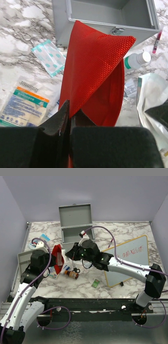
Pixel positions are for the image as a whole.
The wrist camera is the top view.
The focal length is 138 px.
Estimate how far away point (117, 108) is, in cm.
15.1
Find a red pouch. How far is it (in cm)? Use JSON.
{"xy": [94, 70], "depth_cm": 9.6}
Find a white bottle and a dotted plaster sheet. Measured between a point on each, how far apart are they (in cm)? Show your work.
White bottle: pixel (137, 60), depth: about 36.1 cm
Dotted plaster sheet: pixel (49, 57), depth: about 35.7 cm
Offset across the image: about 23.0 cm
Depth offset = 36.1 - 35.7 = 0.4 cm
Straight-line distance = sqrt(offset across the image^2 + depth offset^2) = sqrt(23.0^2 + 0.4^2) = 23.0 cm
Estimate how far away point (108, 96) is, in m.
0.152
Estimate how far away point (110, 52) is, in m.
0.092
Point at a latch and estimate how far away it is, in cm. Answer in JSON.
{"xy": [117, 30], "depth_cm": 31.2}
